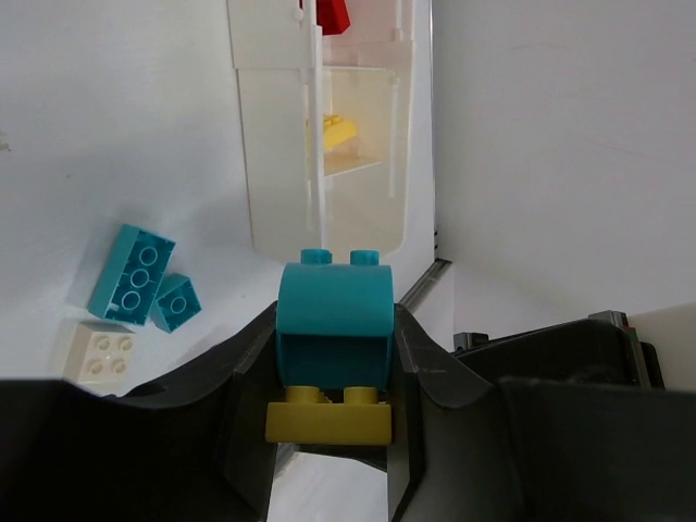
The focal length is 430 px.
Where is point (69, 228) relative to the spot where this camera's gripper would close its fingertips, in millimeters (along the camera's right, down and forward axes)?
(-169, -39, 116)

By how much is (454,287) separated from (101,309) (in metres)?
0.709

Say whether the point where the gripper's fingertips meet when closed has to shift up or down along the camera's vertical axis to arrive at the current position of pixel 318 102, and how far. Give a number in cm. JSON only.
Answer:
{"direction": "up", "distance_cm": 12.9}

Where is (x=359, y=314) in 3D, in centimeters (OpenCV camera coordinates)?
(0.3, 1.3, 11.6)

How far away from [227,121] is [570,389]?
357 mm

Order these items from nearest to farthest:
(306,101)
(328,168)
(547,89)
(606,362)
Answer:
(606,362) < (306,101) < (328,168) < (547,89)

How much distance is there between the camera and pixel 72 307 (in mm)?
277

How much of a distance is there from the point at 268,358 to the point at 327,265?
0.033 meters

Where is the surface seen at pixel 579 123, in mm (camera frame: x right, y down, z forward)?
(328, -201, 601)

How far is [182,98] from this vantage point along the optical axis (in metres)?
0.310

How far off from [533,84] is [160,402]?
68.1 cm

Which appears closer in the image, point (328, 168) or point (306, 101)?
point (306, 101)

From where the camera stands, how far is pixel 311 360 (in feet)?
0.389

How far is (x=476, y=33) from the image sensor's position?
616mm

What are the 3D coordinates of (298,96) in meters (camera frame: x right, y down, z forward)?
(-0.036, -0.121, 0.306)

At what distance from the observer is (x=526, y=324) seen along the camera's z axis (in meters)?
0.823

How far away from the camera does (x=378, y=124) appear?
42.3cm

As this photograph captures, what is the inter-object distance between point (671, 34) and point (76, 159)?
2.089 ft

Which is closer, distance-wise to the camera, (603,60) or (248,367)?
(248,367)

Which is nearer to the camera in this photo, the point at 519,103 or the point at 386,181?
the point at 386,181

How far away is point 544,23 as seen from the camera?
56.5 cm

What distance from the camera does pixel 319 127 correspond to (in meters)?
0.302

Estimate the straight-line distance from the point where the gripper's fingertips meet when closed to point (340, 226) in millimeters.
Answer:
339

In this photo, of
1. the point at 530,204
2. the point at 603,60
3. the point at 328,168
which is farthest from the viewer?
the point at 530,204

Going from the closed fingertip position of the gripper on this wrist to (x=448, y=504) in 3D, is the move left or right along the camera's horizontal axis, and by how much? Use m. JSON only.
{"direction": "right", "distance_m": 0.019}

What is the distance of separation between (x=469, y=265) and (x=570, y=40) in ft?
1.332

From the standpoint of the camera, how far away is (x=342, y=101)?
0.438 metres
